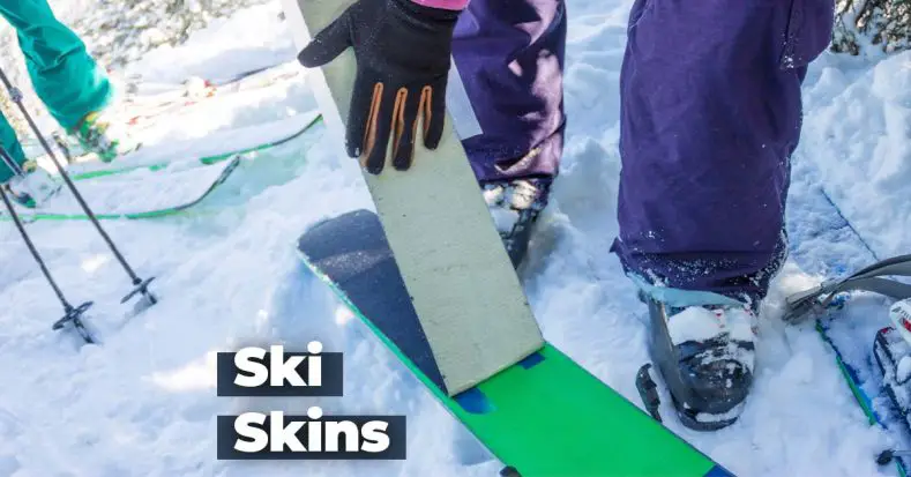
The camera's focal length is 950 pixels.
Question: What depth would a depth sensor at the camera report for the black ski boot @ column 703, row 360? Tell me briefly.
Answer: 118.9 centimeters.

